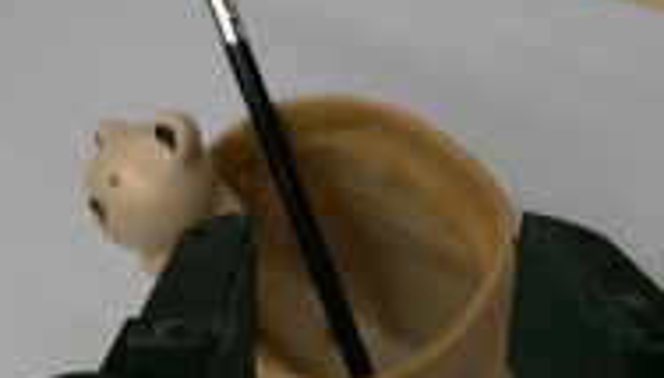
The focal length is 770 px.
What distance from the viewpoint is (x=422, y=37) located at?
11.75 inches

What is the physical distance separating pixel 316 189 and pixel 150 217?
0.060 m

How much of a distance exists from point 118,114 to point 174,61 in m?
0.033

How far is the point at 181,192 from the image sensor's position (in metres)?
0.145

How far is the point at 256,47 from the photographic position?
0.316 meters

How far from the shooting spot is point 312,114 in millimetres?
180

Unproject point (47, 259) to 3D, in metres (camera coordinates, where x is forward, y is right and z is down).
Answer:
(0.272, -0.102, 0.026)

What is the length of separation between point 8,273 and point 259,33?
0.450 feet

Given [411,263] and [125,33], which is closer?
[411,263]

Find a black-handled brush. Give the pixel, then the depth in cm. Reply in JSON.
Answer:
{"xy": [259, 136], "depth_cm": 16.5}

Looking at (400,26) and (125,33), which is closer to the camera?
(400,26)

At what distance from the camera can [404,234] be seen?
0.202 m

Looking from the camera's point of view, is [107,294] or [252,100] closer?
[252,100]

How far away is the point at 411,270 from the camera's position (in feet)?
0.679

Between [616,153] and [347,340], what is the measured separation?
0.121 m

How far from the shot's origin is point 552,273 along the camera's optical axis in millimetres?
89

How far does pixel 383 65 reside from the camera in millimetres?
293

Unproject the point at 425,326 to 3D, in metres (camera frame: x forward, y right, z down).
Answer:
(0.209, 0.025, 0.038)
